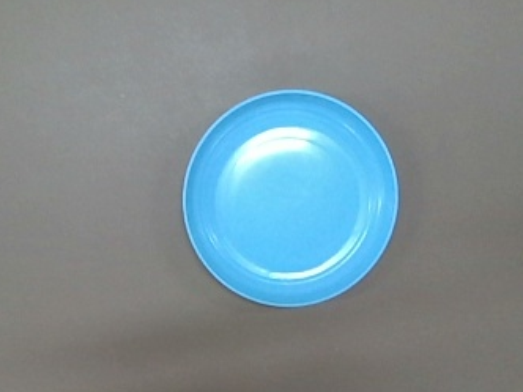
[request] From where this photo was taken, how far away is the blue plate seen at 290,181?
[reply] 57.4 centimeters
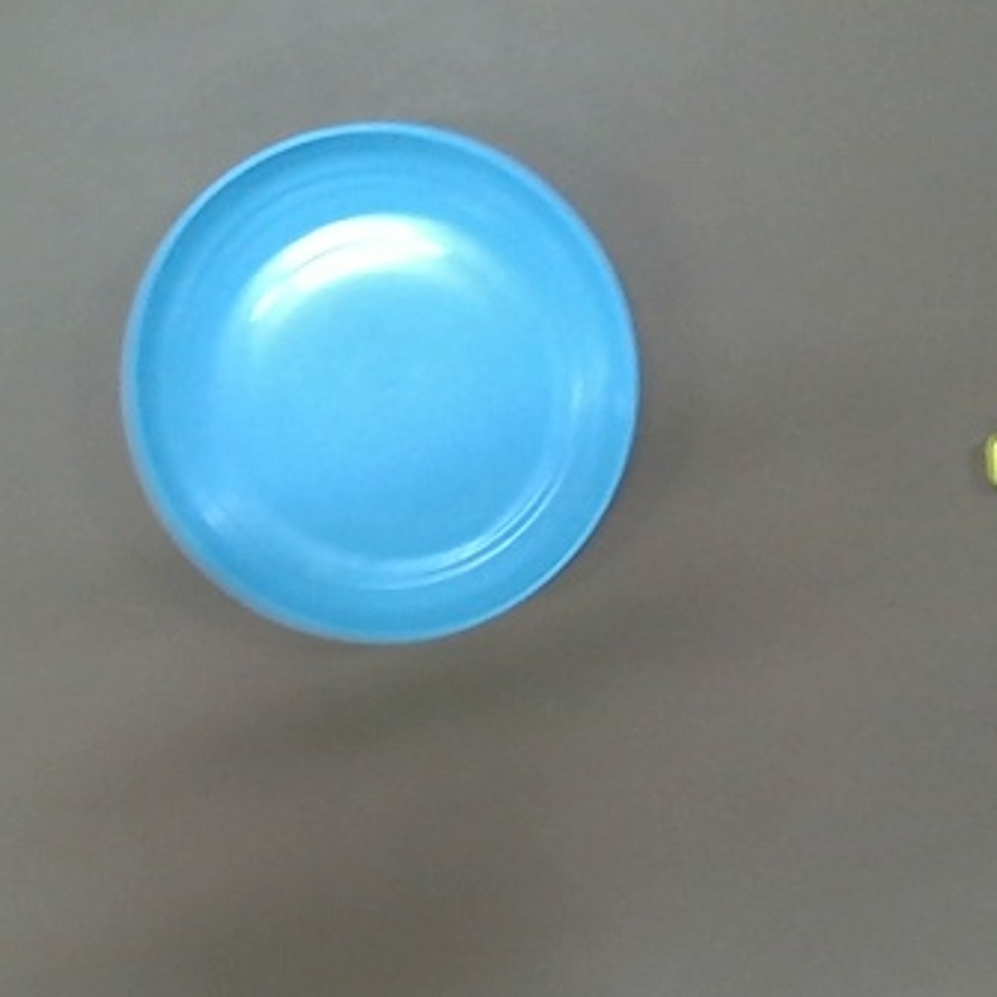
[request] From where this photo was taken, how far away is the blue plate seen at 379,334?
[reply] 45.6 centimeters
